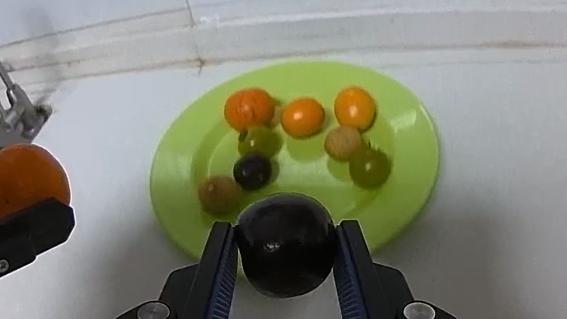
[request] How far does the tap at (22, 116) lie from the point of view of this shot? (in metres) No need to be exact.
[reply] roughly 0.43 m
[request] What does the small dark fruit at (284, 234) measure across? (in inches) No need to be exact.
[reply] roughly 1 in
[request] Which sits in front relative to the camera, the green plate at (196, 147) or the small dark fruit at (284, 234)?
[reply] the small dark fruit
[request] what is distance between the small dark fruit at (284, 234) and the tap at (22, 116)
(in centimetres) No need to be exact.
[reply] roughly 45 cm
